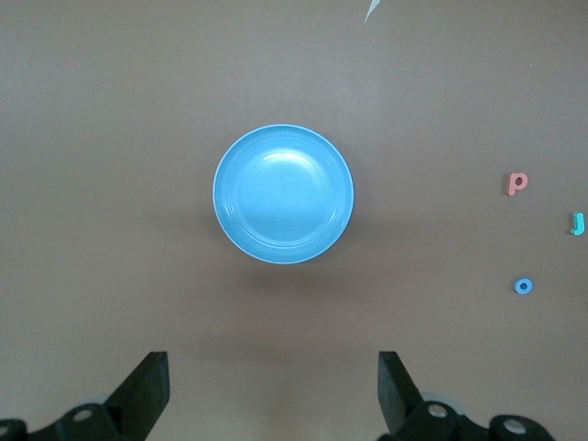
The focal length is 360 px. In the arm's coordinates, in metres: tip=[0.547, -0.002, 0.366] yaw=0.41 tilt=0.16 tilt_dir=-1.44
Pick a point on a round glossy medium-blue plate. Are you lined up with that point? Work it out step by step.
Round glossy medium-blue plate: pixel (283, 193)
Going straight down, the gripper lands at: (300, 207)
Offset right in the image ≈ -0.025 m
Offset up in the image ≈ 0.021 m
Image right, in the arm's axes = (cos(yaw), sin(yaw)) = (cos(0.41), sin(0.41)) = (0.917, 0.399)
Image up, in the arm's axes = (-sin(yaw), cos(yaw)) = (-0.399, 0.917)
Move = offset right * image right + offset up * image up = -0.025 * (0.917, 0.399) + 0.021 * (-0.399, 0.917) = (-0.031, 0.009) m
Target = tip + move = (0.547, -0.002) + (-0.031, 0.009) = (0.516, 0.007) m
Distance to move = sqrt((-0.031)^2 + 0.009^2) = 0.032 m
Lined up (within 0.02 m)? 0.032 >= 0.02, so no
